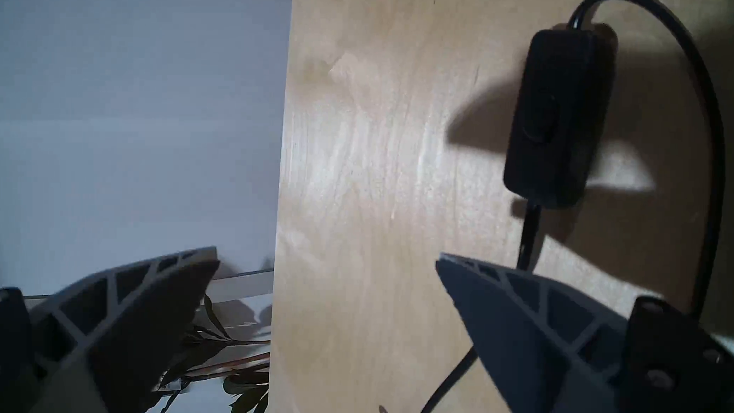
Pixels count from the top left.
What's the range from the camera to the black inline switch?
3.9 inches
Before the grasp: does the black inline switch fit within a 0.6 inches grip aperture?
No
